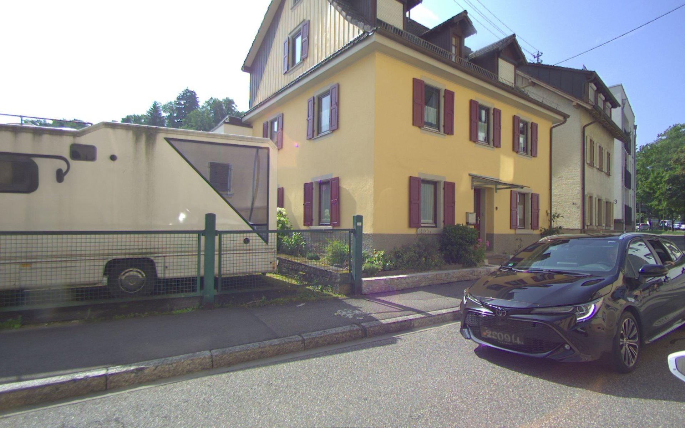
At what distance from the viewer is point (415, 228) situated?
980 cm

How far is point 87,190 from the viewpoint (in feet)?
20.2

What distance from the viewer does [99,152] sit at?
619 cm

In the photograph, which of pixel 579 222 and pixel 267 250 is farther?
pixel 579 222

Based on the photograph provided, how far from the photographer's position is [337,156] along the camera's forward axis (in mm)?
10091

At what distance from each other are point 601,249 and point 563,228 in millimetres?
12077

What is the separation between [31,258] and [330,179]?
6749 millimetres

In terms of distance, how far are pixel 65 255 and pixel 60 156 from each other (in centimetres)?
163

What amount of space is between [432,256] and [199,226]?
6087mm

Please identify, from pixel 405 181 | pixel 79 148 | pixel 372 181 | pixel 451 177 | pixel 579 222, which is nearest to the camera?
pixel 79 148

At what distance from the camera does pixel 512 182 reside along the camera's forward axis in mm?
13163

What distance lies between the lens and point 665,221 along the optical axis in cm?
7220

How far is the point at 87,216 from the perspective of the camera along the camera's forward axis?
242 inches

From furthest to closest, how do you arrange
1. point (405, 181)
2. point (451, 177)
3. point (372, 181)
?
point (451, 177)
point (405, 181)
point (372, 181)

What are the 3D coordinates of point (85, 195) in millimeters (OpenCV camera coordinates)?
(-4529, -357, 6117)

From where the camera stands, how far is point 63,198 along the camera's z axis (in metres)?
5.98

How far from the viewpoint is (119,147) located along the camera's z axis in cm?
630

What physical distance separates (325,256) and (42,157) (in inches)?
225

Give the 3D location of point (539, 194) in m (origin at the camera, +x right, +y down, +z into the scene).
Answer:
(7.93, -0.87, 14.32)

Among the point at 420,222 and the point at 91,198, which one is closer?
the point at 91,198

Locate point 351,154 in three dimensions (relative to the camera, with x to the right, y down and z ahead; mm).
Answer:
(168, -1627, 9591)

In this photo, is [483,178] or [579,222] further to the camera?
[579,222]

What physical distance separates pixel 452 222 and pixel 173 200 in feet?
23.6
